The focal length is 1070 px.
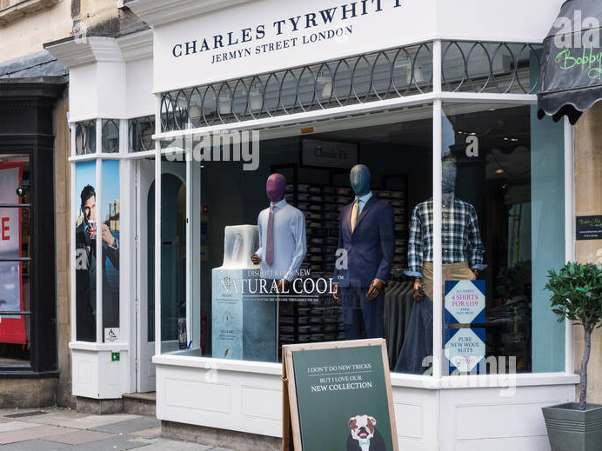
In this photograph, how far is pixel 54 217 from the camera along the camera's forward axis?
12549 mm

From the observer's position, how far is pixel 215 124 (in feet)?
33.7

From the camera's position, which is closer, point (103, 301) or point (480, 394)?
point (480, 394)

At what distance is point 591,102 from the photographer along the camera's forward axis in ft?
24.9

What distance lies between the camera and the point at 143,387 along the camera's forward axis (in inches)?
471

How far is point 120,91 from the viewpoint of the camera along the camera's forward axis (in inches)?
467

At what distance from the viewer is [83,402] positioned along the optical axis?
12050 mm

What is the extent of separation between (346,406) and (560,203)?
7.84 ft

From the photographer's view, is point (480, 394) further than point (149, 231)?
No

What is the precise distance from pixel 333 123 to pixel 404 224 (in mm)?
1191

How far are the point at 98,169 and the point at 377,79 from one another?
4170 millimetres

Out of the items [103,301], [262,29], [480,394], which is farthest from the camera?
[103,301]

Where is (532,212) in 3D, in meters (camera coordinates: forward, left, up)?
(8.57, -1.80, 0.11)

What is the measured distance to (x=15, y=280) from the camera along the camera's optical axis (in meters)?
12.6

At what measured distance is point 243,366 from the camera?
381 inches

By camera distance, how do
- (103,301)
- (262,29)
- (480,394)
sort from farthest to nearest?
(103,301) > (262,29) > (480,394)

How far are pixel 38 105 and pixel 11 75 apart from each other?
840 mm

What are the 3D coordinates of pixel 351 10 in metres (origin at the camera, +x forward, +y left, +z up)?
(8.91, -0.41, 1.78)

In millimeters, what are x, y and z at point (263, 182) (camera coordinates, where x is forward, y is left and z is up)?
(10270, 363, 416)

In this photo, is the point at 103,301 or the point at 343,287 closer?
the point at 343,287

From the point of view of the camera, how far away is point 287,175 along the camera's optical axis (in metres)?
10.1

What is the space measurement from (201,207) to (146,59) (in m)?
1.95

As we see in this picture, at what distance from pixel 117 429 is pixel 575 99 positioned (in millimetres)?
5766
